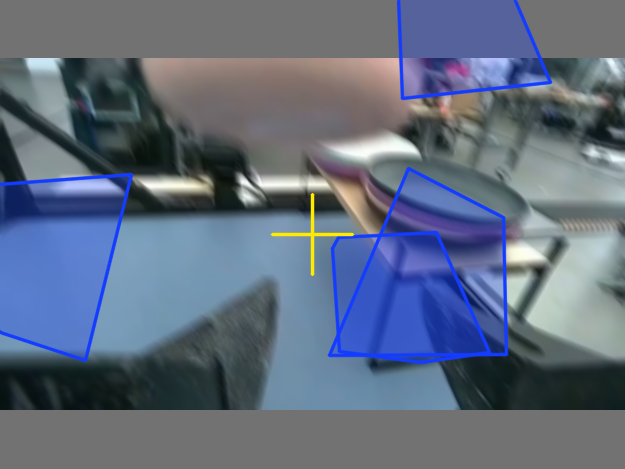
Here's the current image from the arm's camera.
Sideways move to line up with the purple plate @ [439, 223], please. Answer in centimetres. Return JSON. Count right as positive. {"right_cm": 11.3}
